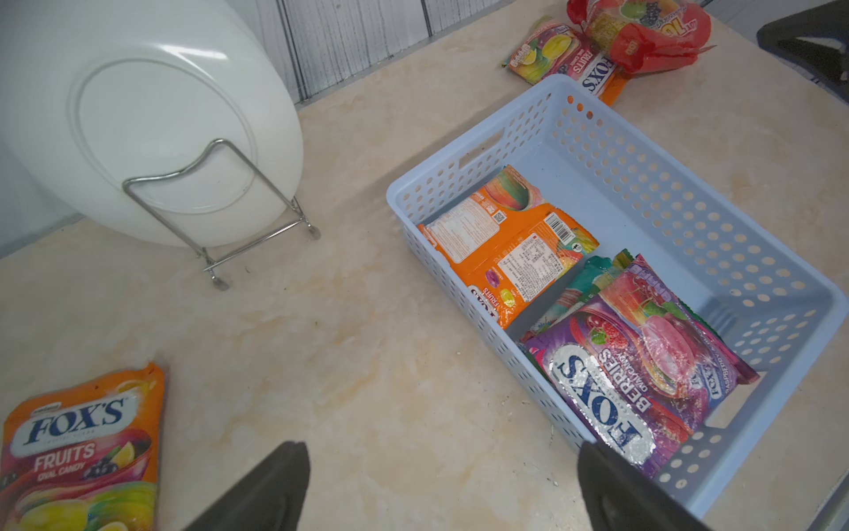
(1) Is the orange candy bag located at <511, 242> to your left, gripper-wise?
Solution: Nope
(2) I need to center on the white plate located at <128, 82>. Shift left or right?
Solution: Left, that's it.
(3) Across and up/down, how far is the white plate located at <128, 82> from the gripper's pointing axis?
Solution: Move 0.216 m left and 0.111 m up.
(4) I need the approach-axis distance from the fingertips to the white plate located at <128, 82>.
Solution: Roughly 0.184 m ahead of the tips.
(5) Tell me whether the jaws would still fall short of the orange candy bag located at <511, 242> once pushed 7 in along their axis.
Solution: Yep
